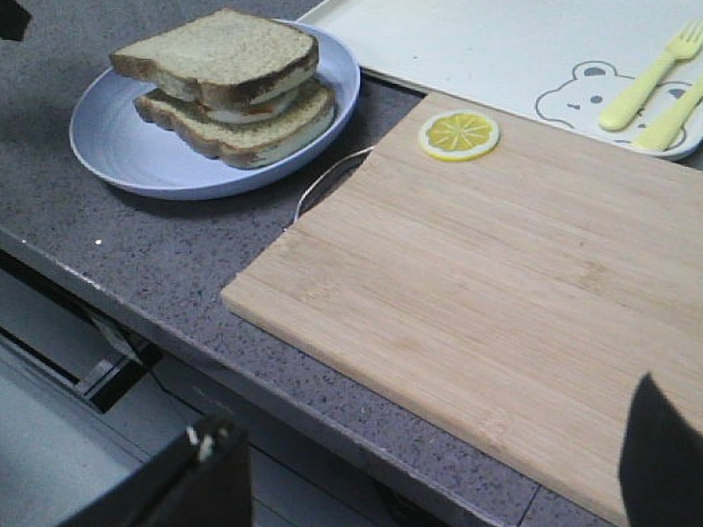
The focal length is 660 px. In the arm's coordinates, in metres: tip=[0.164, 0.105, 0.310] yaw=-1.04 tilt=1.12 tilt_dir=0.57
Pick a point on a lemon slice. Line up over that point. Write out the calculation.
Lemon slice: at (458, 135)
Spot straight below the gripper: below the picture
Error right in the picture ≈ 0.011 m
Error up in the picture ≈ 0.341 m
Picture right, in the arm's axes = (cos(yaw), sin(yaw)) = (cos(-1.04), sin(-1.04)) = (0.506, -0.862)
Picture up, in the arm's axes = (-sin(yaw), cos(yaw)) = (0.862, 0.506)
Move = error right × picture right + error up × picture up = 0.011 × (0.506, -0.862) + 0.341 × (0.862, 0.506) = (0.300, 0.163) m
New position = tip + move = (0.164, 0.105) + (0.300, 0.163) = (0.464, 0.268) m
Distance to move = √(0.300² + 0.163²) = 0.341 m
Lined up before the move (within 0.02 m)? 0.341 ≥ 0.02, so no
